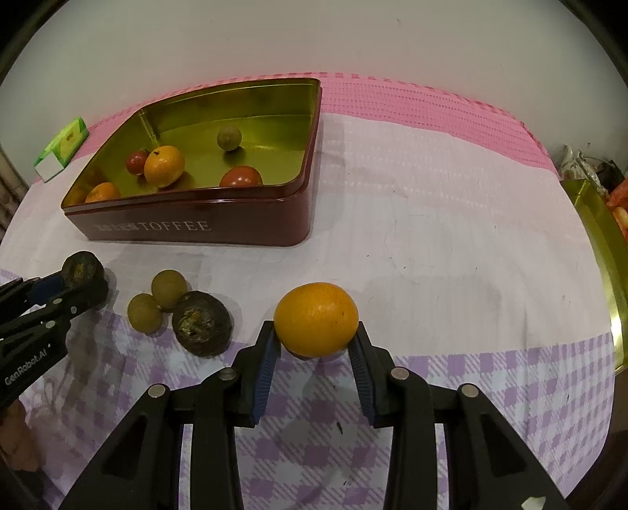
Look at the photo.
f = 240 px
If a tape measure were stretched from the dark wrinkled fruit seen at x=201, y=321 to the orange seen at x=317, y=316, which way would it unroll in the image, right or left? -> Right.
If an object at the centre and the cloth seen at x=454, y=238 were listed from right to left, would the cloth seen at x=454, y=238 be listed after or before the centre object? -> Before.
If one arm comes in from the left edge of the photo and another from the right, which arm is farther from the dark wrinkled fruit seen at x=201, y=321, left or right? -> Right.
